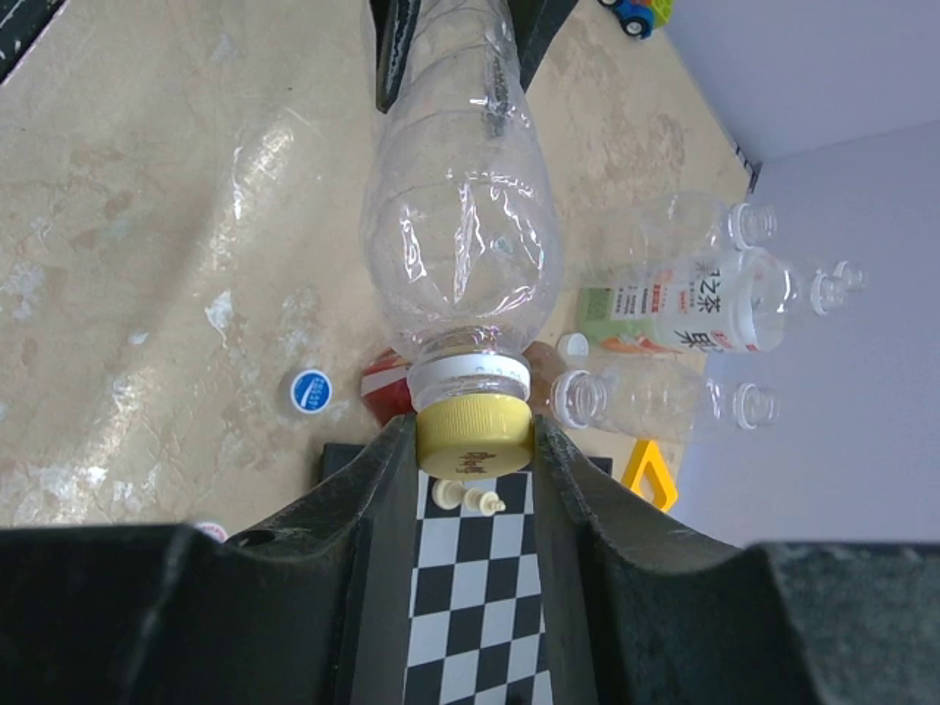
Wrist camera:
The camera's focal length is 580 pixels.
Query: Would it be accurate to say the white cap at 573,341 is farther from the camera than the bottle at 461,243?
Result: Yes.
Query: Does the blue cap at 312,389 fail to be farther from the camera than the yellow cap at 475,436?
Result: No.
Query: Swinging the camera to the left, is the blue cap at 312,389 lost from view later or earlier than the middle of the current shot?
Result: Later.
Query: A laser rangefinder at the camera fires one pulse that strikes both the yellow cap at 475,436 and the blue cap at 312,389. Does the reflection off the yellow cap at 475,436 come back later?
Result: No.
Query: If columns are counted from the image's right edge, is the bottle at 461,243's column number minus the blue cap at 312,389's negative or positive?
Result: Negative.
